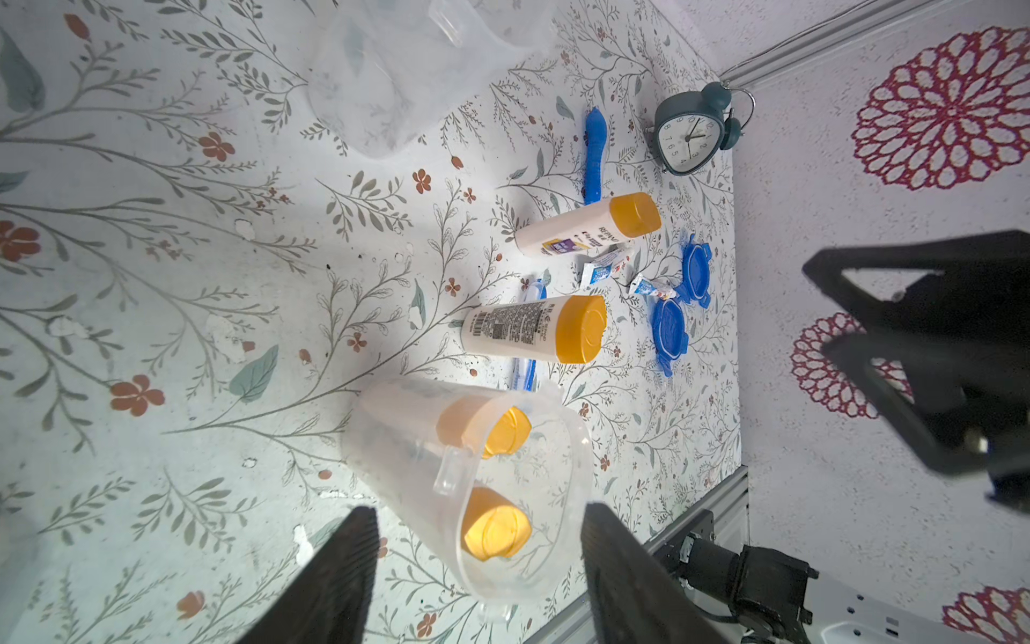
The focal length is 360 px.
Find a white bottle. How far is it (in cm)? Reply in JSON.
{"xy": [624, 218], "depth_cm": 25.7}
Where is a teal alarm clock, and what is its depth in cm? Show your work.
Pixel: (695, 130)
Opposite edges: (681, 93), (719, 150)
Apparent size = sqrt((719 - 681)^2 + (150 - 93)^2) = 69 px
Real size ≈ 8.8 cm
Distance = focal length * real size / apparent size = 360 * 8.8 / 69 = 45.9 cm
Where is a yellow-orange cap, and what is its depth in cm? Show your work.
Pixel: (585, 314)
Opposite edges: (556, 329), (604, 329)
Apparent size = 604 - 556 = 48 px
Real size ≈ 2.9 cm
Distance = focal length * real size / apparent size = 360 * 2.9 / 48 = 21.8 cm
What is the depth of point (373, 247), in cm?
24.4
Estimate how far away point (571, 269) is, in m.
0.37
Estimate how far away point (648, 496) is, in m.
0.46
